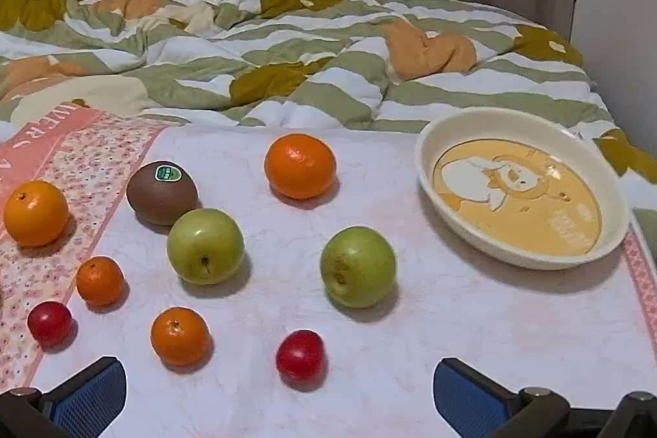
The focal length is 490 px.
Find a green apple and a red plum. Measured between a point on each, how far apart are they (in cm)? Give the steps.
Green apple: at (205, 246), depth ≈ 32.2 cm
Red plum: at (300, 358), depth ≈ 28.3 cm
Gap in the image plane ≈ 9.1 cm
Depth gap = 32.2 − 28.3 = 3.9 cm
Straight-line distance = √(gap in the image plane² + depth gap²) = √(9.1² + 3.9²) = 9.9 cm
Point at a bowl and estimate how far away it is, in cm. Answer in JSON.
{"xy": [610, 231], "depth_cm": 33.5}
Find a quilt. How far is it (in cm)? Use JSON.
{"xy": [270, 43], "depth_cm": 99.4}
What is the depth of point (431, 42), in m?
0.94
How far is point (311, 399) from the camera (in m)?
0.29
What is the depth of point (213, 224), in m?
0.33
